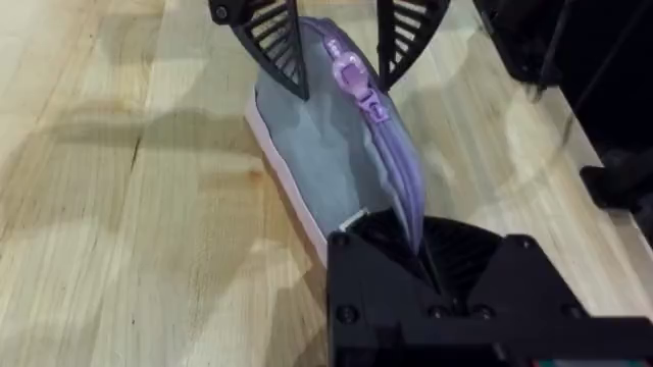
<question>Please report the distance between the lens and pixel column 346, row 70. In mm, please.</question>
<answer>223 millimetres</answer>
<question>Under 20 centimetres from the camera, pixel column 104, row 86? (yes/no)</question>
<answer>no</answer>
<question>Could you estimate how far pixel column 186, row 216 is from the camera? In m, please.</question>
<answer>0.25 metres</answer>
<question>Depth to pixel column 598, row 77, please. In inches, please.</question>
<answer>17 inches</answer>
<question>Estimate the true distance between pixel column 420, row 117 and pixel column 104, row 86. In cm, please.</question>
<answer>28 centimetres</answer>
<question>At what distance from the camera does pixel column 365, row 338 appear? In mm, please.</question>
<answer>113 millimetres</answer>
